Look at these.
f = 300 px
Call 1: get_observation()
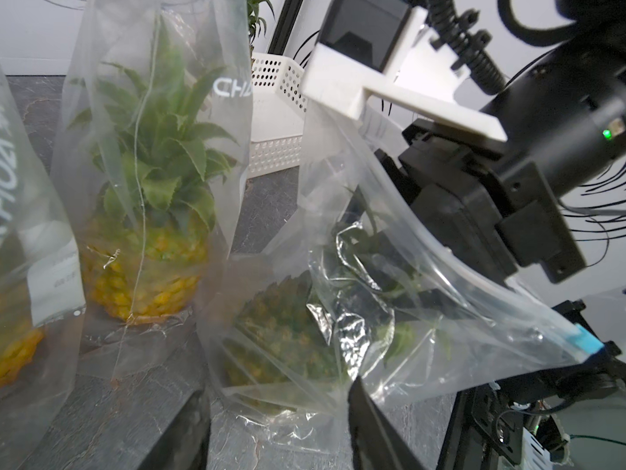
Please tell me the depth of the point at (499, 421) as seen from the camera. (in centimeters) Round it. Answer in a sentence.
Measured from the camera, the point at (499, 421) is 41cm away.
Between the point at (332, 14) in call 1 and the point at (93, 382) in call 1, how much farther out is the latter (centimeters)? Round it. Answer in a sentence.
The distance from the camera to the point at (93, 382) in call 1 exceeds that to the point at (332, 14) in call 1 by 10cm.
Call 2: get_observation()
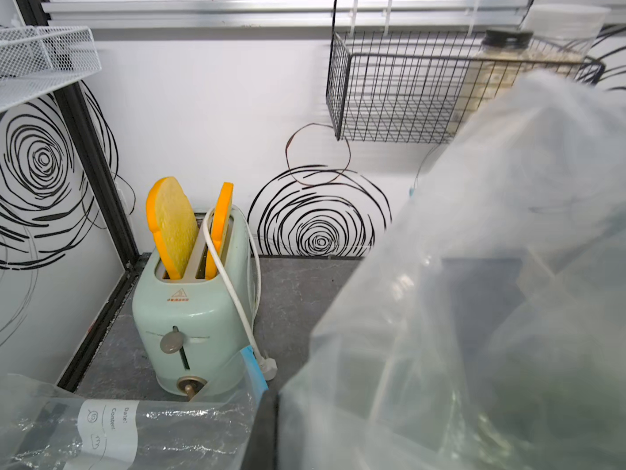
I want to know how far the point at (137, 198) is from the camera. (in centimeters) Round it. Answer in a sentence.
The camera is separated from the point at (137, 198) by 57cm.
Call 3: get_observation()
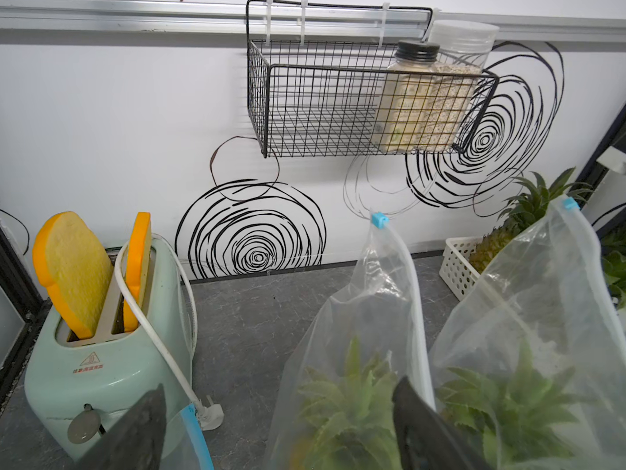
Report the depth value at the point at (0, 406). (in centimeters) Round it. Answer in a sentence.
From where the picture was taken, the point at (0, 406) is about 38cm away.
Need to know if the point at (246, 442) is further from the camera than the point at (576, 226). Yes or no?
yes
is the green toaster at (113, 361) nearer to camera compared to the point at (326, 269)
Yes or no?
yes
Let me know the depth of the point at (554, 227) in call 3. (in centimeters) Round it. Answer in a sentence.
Along the camera's viewing axis, the point at (554, 227) in call 3 is 32cm out.
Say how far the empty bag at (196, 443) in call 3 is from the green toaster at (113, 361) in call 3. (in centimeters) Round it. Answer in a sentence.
Measured point to point, the empty bag at (196, 443) in call 3 and the green toaster at (113, 361) in call 3 are 11cm apart.
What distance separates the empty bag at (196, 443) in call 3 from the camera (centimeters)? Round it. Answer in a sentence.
The camera is separated from the empty bag at (196, 443) in call 3 by 29cm.
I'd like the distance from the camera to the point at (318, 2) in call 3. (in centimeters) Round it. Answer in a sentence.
As far as I can tell, the point at (318, 2) in call 3 is 40cm from the camera.
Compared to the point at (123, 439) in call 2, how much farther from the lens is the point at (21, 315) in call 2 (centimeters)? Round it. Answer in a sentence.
The difference in camera distance, the point at (21, 315) in call 2 minus the point at (123, 439) in call 2, is 11cm.
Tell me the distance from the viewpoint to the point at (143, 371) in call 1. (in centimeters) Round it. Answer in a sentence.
The distance from the camera to the point at (143, 371) in call 1 is 24cm.
